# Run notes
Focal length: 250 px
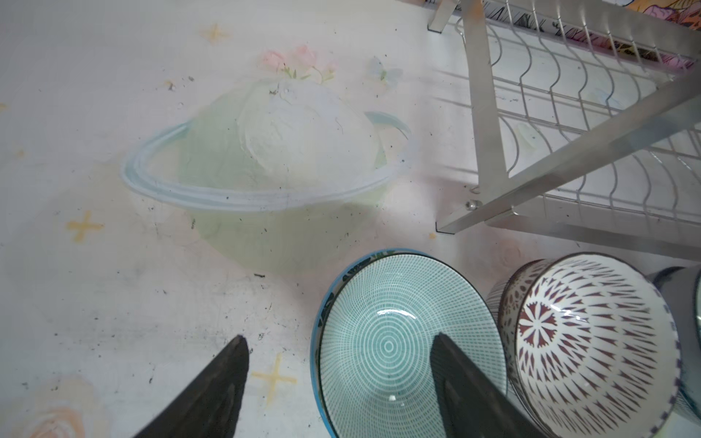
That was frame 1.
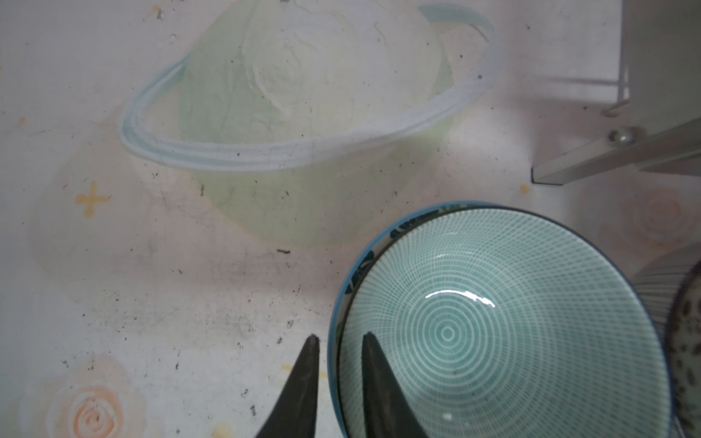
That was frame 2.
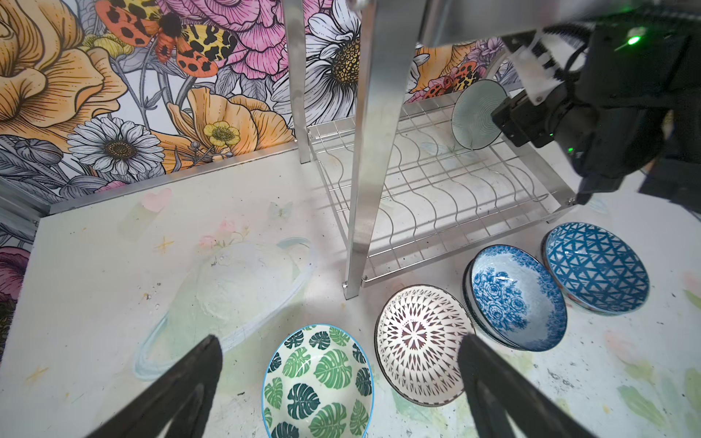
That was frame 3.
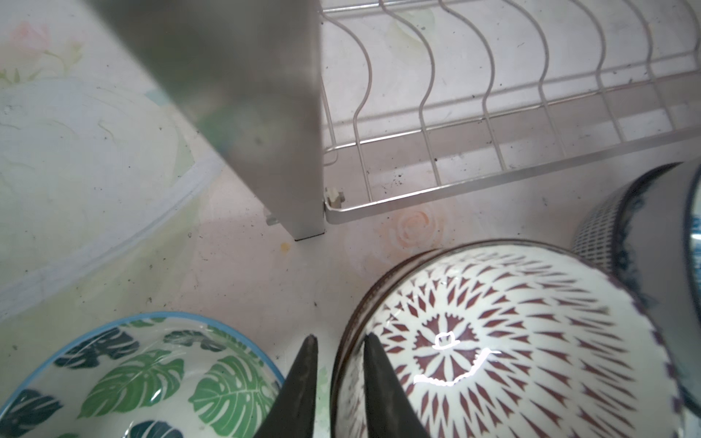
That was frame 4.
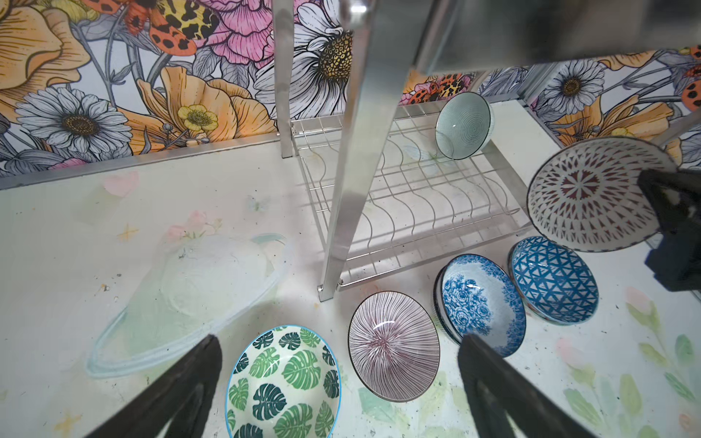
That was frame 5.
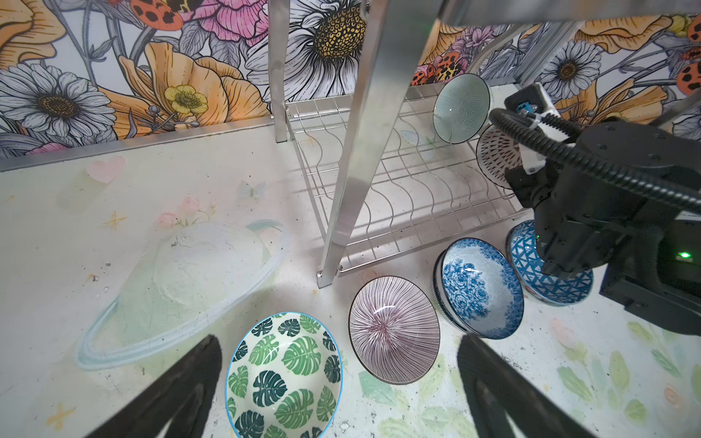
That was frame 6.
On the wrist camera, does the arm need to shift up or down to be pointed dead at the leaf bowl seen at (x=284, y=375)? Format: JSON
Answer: {"result": "down"}
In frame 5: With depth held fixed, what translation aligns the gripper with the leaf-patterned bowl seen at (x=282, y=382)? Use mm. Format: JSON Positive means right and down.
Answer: {"right_mm": -71, "down_mm": 228}
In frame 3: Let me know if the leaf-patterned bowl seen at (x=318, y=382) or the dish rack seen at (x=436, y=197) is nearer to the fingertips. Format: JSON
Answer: {"result": "leaf-patterned bowl"}
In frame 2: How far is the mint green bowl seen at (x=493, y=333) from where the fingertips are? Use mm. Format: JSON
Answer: {"result_mm": 81}
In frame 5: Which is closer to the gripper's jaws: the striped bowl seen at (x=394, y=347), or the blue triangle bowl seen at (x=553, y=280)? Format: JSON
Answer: {"result": "striped bowl"}
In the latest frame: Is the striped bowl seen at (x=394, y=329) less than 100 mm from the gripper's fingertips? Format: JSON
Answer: {"result": false}
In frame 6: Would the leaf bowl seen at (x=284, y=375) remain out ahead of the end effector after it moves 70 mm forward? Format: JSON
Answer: {"result": true}
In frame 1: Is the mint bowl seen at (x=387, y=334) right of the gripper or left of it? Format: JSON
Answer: {"result": "right"}
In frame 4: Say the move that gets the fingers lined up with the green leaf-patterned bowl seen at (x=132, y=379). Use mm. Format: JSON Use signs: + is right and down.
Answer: {"right_mm": -103, "down_mm": 37}
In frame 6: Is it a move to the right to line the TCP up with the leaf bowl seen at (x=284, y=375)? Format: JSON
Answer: {"result": false}
